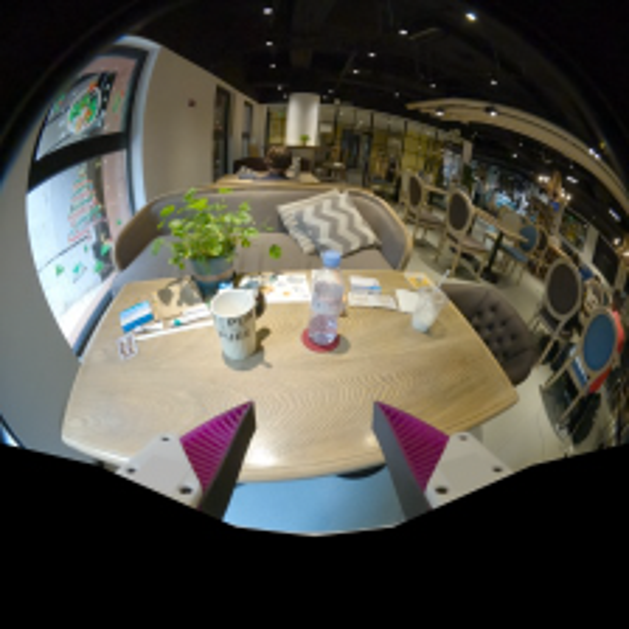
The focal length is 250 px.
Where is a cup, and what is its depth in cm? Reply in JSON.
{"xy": [231, 310], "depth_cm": 47.0}
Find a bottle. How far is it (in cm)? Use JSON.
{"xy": [327, 307], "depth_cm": 49.7}
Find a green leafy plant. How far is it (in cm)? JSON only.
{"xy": [206, 231], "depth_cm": 57.0}
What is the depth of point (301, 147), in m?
4.24
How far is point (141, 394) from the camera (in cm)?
39.9
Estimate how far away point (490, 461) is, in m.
0.07
